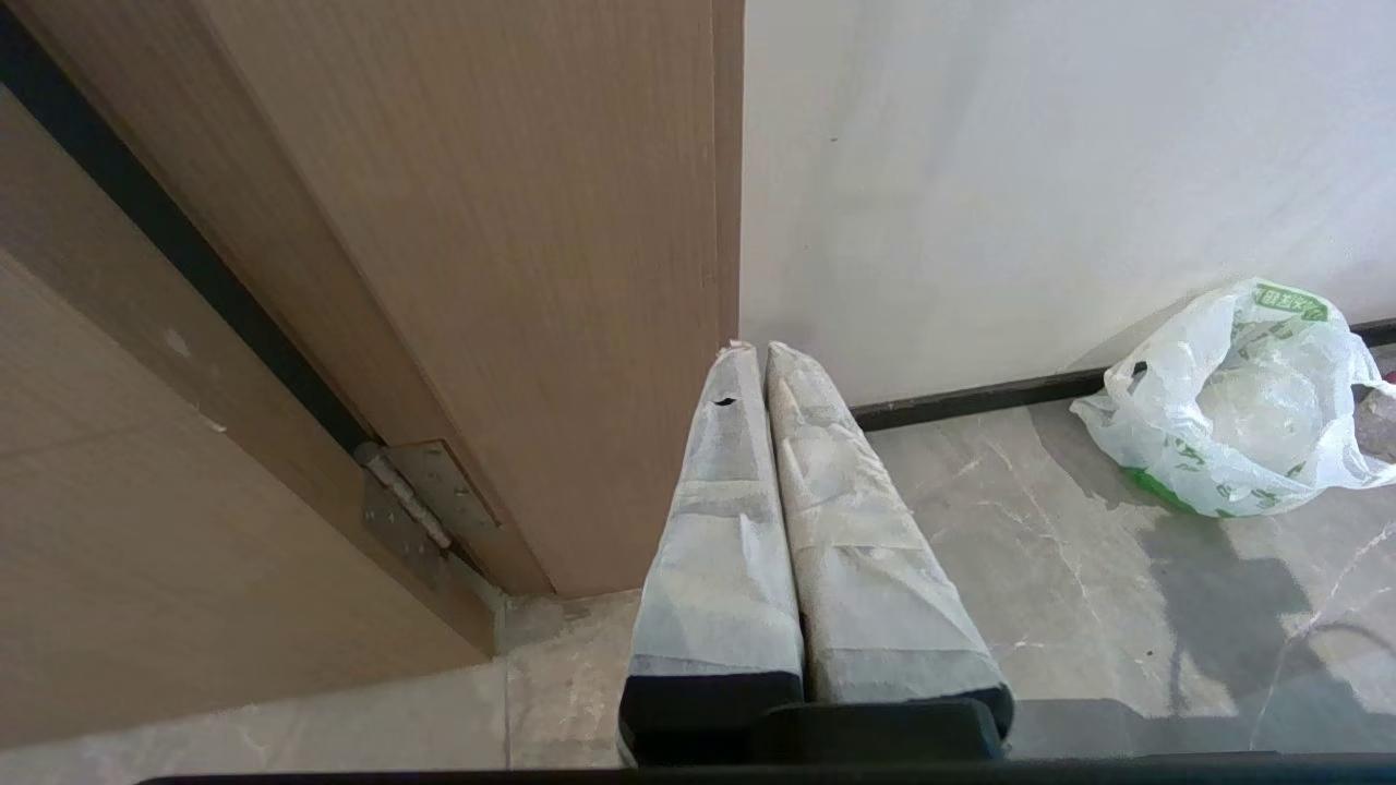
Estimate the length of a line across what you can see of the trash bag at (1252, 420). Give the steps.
Actual size ≈ 21.5 cm
Endpoints: (1170, 317), (1313, 498)
Size in pixels = √((1313 − 1170)² + (498 − 317)²) = 231 px
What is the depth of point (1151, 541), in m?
0.812
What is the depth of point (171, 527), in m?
0.409
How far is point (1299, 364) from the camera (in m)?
0.719
